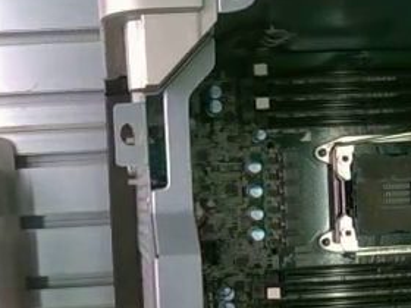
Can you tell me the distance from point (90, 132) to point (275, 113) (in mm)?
118

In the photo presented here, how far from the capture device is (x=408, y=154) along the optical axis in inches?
15.04

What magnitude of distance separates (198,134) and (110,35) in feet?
0.434

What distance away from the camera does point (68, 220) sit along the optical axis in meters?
0.367

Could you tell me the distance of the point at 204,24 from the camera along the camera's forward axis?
220mm

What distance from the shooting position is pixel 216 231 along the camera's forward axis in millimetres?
361

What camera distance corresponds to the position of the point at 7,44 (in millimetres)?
372

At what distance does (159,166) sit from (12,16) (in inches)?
8.08

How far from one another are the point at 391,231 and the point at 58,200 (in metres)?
0.213

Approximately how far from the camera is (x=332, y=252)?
1.217 feet

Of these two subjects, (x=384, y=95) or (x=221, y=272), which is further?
(x=384, y=95)

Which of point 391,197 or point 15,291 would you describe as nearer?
point 15,291

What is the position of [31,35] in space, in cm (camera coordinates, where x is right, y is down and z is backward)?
(-11.3, -7.6, -37.4)

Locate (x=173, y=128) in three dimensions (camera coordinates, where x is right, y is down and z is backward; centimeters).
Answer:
(-1.3, -1.0, -22.8)

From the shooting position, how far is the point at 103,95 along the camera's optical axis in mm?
378

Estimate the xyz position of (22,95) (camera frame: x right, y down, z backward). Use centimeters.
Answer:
(-11.9, -3.8, -37.0)

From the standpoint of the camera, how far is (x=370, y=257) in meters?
0.374

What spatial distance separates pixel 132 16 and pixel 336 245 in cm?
21.7

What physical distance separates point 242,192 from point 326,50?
4.03 inches

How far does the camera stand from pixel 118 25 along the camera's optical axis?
0.230 m
